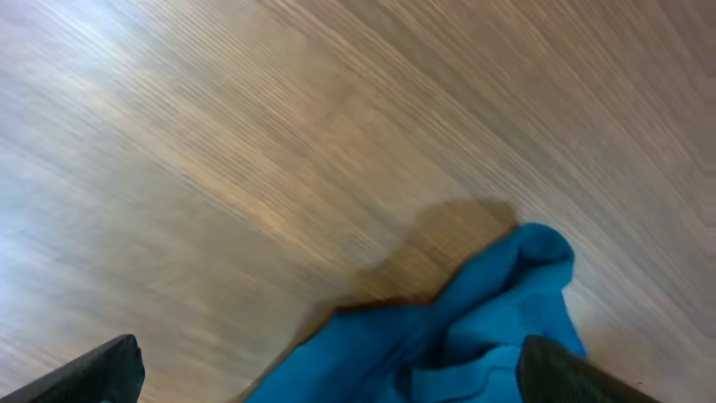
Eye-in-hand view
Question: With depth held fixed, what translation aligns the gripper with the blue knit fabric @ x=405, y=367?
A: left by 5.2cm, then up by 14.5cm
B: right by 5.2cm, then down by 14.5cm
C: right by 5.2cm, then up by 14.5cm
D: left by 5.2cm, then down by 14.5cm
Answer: B

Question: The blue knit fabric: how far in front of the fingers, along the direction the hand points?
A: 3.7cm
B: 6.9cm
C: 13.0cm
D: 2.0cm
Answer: C

